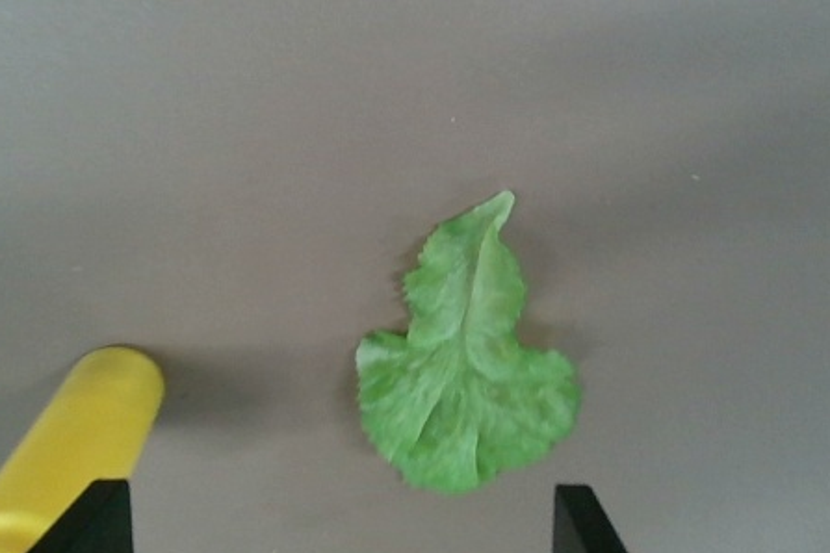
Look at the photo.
gripper tip distance to the yellow bottle: 6.9 in
measured fingertip distance to the leaf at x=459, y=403: 8.9 in
